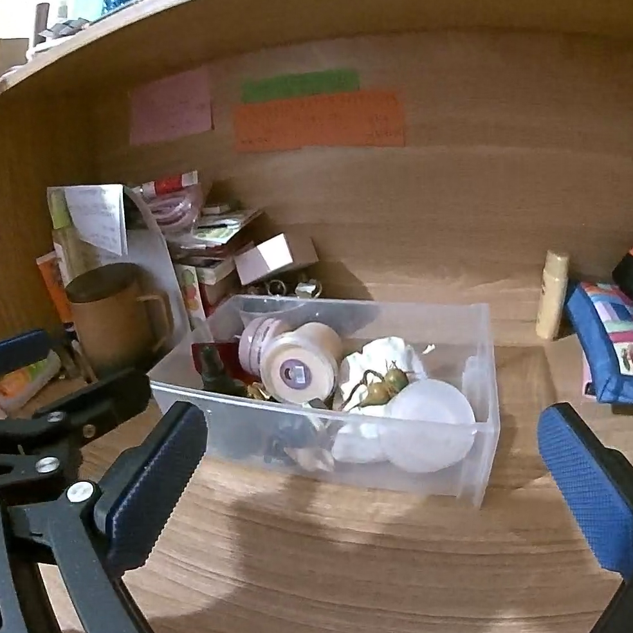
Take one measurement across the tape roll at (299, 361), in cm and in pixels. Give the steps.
Real size ≈ 6.6 cm
Opposite edges: (261, 354), (336, 369)
Size in pixels = √((336 - 261)² + (369 - 354)²) = 76 px
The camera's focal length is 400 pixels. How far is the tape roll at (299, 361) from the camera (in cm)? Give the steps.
Depth = focal length × real size / size in pixels = 400 × 6.6 / 76 = 34.7 cm
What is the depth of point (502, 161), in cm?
39.9
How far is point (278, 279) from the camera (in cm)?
45.0
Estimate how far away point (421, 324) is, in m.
0.368
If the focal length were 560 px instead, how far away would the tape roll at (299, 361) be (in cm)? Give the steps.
Depth = focal length × real size / size in pixels = 560 × 6.6 / 76 = 48.6 cm
